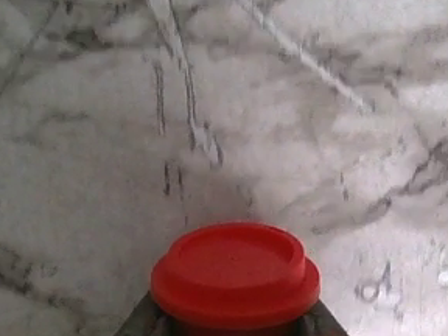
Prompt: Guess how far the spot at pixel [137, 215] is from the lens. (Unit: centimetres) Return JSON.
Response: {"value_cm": 14.8}

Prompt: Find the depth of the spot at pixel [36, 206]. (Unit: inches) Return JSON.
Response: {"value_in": 5.7}

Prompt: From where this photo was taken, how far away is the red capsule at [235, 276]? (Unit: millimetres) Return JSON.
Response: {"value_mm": 124}

